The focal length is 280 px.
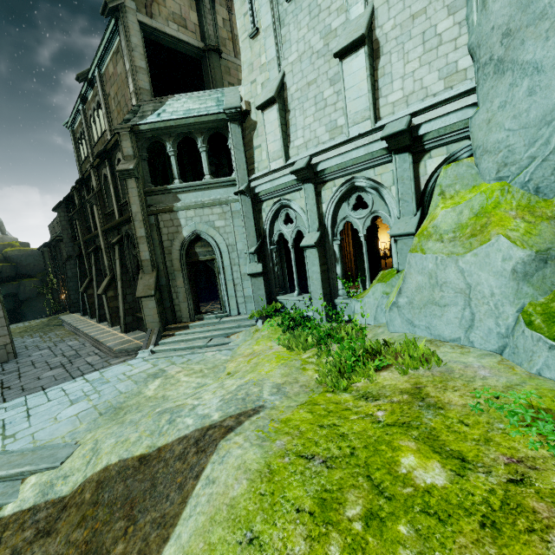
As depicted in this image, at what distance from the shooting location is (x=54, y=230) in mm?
40281

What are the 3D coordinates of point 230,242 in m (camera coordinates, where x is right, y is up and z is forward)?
(-2.09, 1.56, 12.29)

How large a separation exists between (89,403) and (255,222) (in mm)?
8354

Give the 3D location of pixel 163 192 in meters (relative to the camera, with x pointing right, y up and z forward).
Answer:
(-4.99, 3.70, 12.13)

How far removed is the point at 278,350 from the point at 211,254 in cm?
626

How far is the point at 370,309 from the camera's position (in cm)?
843

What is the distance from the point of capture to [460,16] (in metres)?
6.36

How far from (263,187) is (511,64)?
786cm

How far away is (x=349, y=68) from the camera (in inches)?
312

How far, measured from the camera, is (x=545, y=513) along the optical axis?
2.35 metres

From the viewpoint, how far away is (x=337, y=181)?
9172 millimetres

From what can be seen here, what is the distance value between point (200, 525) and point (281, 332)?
23.4ft

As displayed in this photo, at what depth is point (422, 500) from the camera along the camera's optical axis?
2723 millimetres

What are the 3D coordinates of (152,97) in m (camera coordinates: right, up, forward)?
(-5.96, 8.56, 13.20)

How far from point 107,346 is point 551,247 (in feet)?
47.9

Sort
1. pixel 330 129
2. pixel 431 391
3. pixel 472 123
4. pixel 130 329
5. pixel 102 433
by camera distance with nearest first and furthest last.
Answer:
pixel 431 391 → pixel 102 433 → pixel 472 123 → pixel 330 129 → pixel 130 329

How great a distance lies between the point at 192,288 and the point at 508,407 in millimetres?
11358

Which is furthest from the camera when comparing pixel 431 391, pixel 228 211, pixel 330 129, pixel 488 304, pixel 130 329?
pixel 130 329

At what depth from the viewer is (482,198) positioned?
18.4 feet

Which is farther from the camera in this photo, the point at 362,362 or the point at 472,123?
the point at 472,123

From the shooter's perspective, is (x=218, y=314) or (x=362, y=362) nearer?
(x=362, y=362)

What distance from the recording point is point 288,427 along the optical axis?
4.26 metres

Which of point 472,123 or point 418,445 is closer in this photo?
point 418,445
